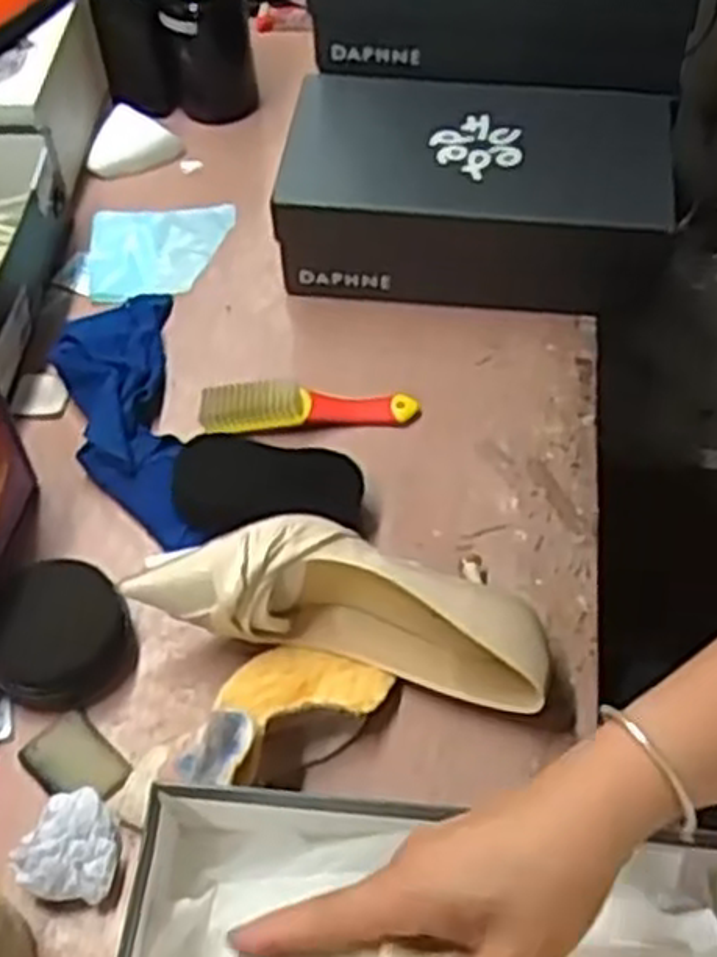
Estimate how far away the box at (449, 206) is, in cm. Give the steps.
Opposite edges: (273, 184), (674, 211)
Physical size across the line of sight ≈ 32.4 cm
Size in the image = sqrt((674 - 273)^2 + (211 - 184)^2) = 402 px
Focal length ≈ 1070 px
Depth = focal length * physical size / size in the image = 1070 * 32.4 / 402 = 86.2 cm
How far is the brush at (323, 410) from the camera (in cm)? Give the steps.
Opposite edges: (199, 410), (417, 400)
Physical size across the line of sight ≈ 15.9 cm
Size in the image = sqrt((417 - 199)^2 + (410 - 400)^2) = 218 px
Depth = focal length * physical size / size in the image = 1070 * 15.9 / 218 = 78.0 cm
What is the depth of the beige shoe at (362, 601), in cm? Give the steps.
Opposite edges: (124, 579), (548, 694)
Physical size across the line of sight ≈ 27.0 cm
Size in the image = sqrt((548 - 124)^2 + (694 - 579)^2) = 439 px
Depth = focal length * physical size / size in the image = 1070 * 27.0 / 439 = 65.8 cm
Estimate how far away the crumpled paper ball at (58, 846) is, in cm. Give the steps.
Opposite edges: (88, 787), (89, 906)
Physical size across the line of sight ≈ 6.7 cm
Size in the image = sqrt((89 - 88)^2 + (906 - 787)^2) = 119 px
Depth = focal length * physical size / size in the image = 1070 * 6.7 / 119 = 60.2 cm
